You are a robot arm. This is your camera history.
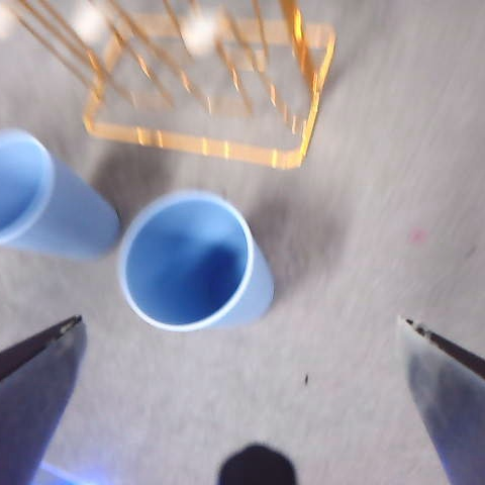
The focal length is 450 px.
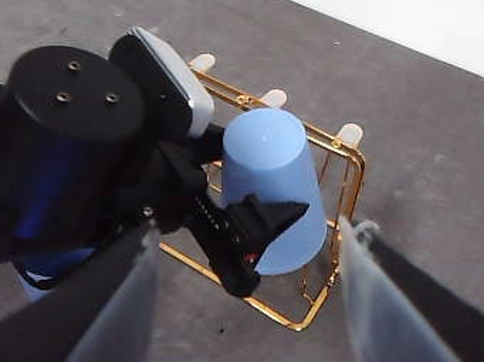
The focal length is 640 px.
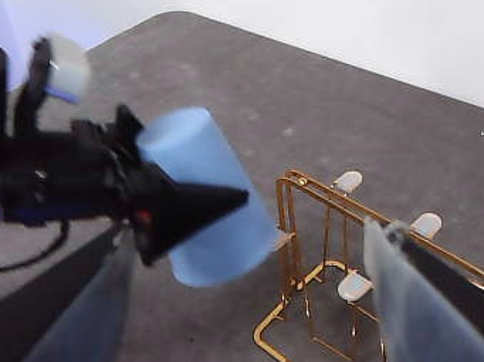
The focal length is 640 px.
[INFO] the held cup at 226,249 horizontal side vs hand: Left.
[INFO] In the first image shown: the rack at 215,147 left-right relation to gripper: Left.
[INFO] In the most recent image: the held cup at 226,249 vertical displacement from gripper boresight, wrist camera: Down: 0.185 m.
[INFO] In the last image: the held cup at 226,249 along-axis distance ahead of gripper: 0.279 m.
